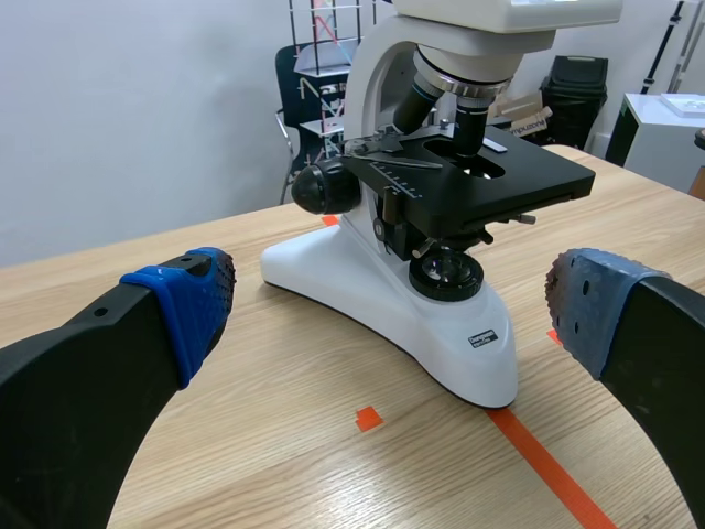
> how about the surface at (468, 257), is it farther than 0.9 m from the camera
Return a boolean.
False
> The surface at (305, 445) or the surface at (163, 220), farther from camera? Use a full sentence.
Of the pair the surface at (305, 445) and the surface at (163, 220), the one farther out is the surface at (163, 220).
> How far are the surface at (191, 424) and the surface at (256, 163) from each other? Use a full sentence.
Going straight from the surface at (191, 424) to the surface at (256, 163) covers 1.377 m.
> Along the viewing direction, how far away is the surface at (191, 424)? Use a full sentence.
From the viewpoint of this photo, the surface at (191, 424) is 0.350 m away.
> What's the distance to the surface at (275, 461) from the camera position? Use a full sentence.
Looking through the camera, the surface at (275, 461) is about 0.325 m away.
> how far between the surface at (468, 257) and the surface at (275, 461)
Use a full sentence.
As the crow flies, the surface at (468, 257) to the surface at (275, 461) is 0.230 m.
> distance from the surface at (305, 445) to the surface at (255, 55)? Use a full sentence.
The surface at (255, 55) lies at a distance from the surface at (305, 445) of about 1.415 m.
